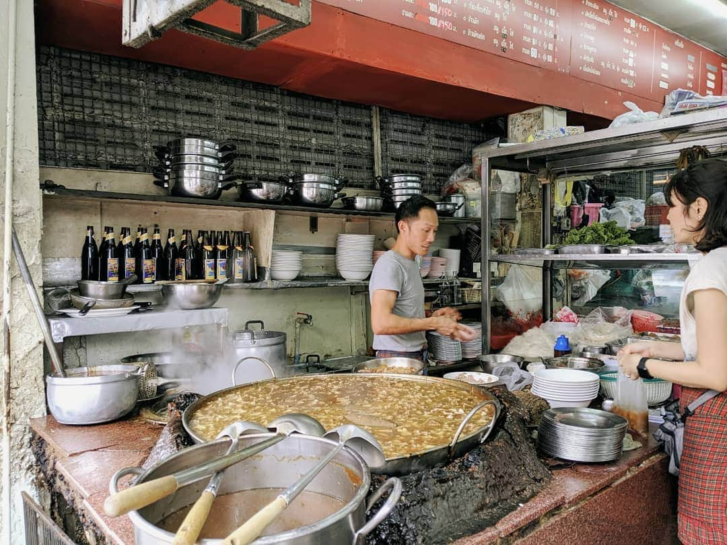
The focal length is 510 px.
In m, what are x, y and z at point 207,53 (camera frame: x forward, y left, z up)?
(3.36, 1.03, 1.45)

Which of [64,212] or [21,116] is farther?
[64,212]

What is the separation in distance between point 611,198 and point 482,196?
2081 millimetres

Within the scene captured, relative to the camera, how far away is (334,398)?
2154 millimetres

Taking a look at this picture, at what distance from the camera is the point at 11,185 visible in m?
2.39

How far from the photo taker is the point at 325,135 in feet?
14.5

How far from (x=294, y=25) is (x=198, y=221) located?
2.22 meters

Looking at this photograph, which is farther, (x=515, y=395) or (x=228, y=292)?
(x=228, y=292)

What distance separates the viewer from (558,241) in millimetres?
4867

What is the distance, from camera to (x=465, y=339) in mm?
3094

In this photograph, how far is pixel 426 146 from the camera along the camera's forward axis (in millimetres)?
5109

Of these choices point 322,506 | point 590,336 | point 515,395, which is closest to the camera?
point 322,506

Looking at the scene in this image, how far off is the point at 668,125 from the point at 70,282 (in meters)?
3.91

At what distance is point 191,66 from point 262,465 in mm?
3260

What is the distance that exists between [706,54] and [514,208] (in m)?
3.64

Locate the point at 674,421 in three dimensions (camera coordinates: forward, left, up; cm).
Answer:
(201, -123, -59)

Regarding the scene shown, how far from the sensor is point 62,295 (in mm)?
2975

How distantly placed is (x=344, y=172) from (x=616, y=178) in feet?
11.8

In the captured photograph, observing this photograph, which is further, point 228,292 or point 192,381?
point 228,292

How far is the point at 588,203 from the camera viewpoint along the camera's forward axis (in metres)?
4.94

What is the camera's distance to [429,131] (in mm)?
5137

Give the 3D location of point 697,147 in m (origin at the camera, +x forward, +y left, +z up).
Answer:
(3.47, -2.29, 0.86)

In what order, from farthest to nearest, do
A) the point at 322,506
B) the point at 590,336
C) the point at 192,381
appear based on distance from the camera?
the point at 590,336, the point at 192,381, the point at 322,506
